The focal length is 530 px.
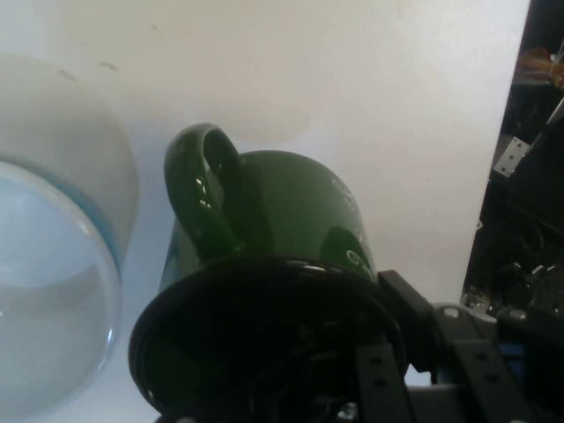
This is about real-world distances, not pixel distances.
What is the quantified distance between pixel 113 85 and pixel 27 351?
0.17 metres

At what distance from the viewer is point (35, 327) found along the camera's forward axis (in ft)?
1.14

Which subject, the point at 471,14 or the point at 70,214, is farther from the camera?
the point at 471,14

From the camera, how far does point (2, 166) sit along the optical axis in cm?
26.7

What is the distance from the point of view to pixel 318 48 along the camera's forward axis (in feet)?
1.01

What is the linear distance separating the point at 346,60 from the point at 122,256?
0.18 metres

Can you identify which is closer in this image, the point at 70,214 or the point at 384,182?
the point at 70,214

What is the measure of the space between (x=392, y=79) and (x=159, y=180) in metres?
0.15

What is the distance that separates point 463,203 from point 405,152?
0.05 m

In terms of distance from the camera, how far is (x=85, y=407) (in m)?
0.37

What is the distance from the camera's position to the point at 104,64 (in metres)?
0.31

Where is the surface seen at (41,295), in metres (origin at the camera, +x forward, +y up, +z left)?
(0.344, -0.054, 0.154)

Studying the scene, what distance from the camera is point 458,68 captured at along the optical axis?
0.31m

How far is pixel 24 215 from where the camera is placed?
1.081 feet

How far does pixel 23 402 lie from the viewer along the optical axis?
30.4 cm

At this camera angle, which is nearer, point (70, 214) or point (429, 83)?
point (70, 214)

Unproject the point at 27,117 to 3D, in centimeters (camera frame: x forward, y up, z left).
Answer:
(31.6, 5.5, 15.0)

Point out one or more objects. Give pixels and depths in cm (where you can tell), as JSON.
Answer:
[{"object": "glossy green mug", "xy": [291, 219]}, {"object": "blue-rimmed bowl", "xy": [54, 290], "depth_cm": 34.3}]
